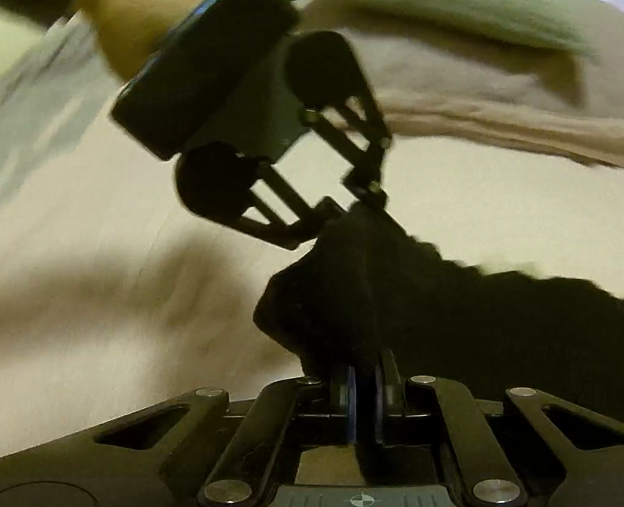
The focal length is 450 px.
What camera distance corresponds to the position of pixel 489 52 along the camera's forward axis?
0.520m

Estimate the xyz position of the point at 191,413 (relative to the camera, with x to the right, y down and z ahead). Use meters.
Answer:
(-0.024, 0.031, 0.082)

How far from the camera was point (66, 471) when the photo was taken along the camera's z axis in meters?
0.059

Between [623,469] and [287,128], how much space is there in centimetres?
19.2

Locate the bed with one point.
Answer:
(56, 268)

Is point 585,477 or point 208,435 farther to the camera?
point 208,435

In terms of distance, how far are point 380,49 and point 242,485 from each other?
1.909ft

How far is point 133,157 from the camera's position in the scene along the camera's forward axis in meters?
0.446

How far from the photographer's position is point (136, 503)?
0.054m

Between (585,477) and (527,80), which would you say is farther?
(527,80)

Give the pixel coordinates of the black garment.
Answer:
[516,334]

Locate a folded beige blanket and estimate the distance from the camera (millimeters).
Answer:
(516,114), 507 millimeters

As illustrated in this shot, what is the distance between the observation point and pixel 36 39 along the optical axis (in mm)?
704

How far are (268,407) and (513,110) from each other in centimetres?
53.6

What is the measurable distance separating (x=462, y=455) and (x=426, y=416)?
0.079 feet

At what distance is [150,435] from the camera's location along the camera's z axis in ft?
0.255

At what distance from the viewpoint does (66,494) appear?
0.053m

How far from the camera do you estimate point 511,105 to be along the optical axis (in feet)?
1.668

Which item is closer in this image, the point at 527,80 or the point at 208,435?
the point at 208,435

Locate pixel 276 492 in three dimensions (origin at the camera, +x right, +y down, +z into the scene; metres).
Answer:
(-0.006, 0.035, 0.060)
